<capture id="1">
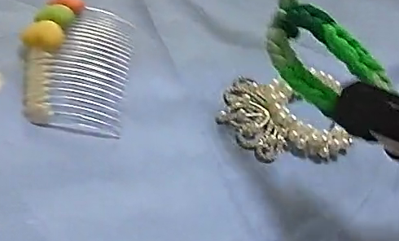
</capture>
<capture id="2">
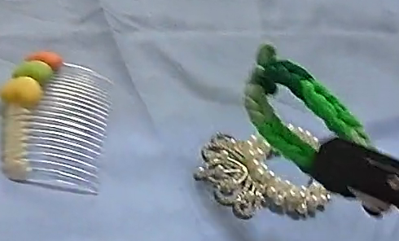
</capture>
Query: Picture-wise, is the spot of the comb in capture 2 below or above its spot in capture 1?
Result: below
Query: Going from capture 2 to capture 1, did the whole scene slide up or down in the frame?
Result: up
